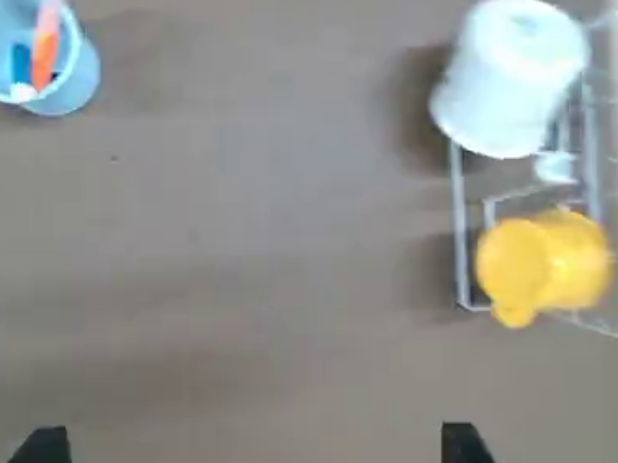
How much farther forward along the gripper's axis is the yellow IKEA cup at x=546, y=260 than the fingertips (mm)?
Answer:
273
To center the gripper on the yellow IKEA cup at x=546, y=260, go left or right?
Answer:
right
